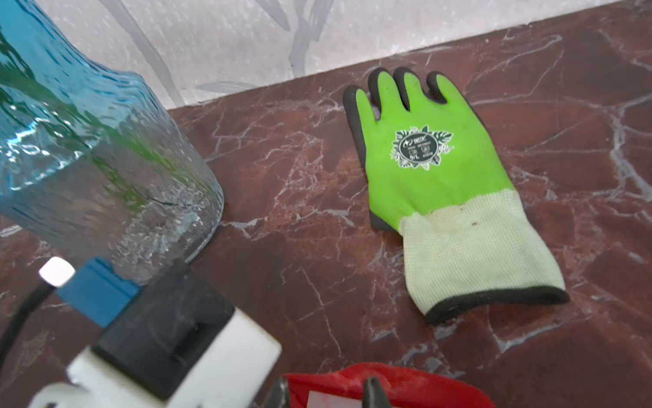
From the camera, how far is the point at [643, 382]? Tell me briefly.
The point at [643, 382] sits 0.128 m from the camera.
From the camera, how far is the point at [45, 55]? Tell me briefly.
The point at [45, 55] sits 0.171 m from the camera.
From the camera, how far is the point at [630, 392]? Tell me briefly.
The point at [630, 392] sits 0.127 m from the camera.
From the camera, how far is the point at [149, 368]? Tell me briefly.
The point at [149, 368] sits 0.077 m from the camera.
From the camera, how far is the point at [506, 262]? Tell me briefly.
The point at [506, 262] sits 0.167 m from the camera.
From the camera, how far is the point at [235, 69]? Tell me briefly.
The point at [235, 69] sits 0.433 m from the camera.
